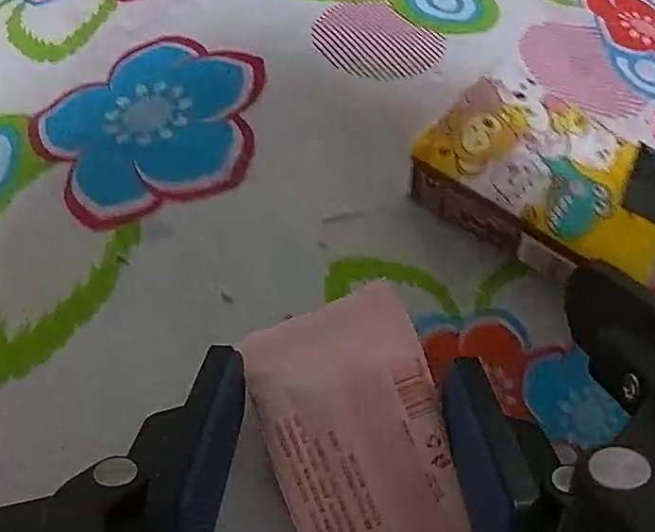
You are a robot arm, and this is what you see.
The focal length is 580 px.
distance from the floral tablecloth at <164, 273> to the pink tissue pack at <381, 490>?
Answer: That's roughly 0.085 metres.
I'd like the distance from the camera to the floral tablecloth at <164, 273>.
Answer: 0.158 metres.
Give me the depth of the pink tissue pack at <381, 490>.
Answer: Looks like 0.110 metres.
